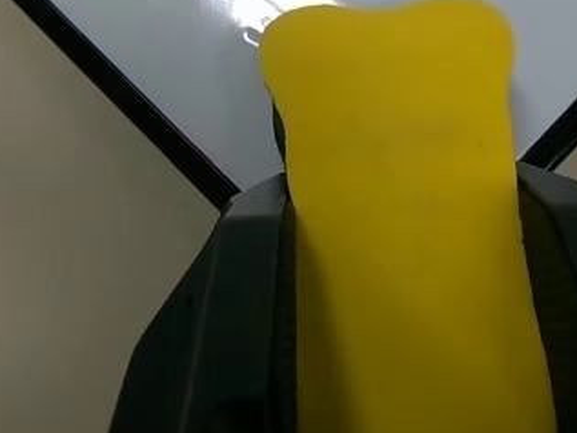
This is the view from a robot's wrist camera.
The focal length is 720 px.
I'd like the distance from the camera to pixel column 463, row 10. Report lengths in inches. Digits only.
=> 3.7
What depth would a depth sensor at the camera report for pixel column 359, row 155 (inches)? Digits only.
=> 3.5
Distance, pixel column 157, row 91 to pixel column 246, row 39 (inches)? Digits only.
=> 0.6
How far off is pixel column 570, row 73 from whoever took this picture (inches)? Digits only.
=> 4.1
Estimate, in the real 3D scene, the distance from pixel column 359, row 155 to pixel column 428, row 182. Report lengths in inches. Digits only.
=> 0.4
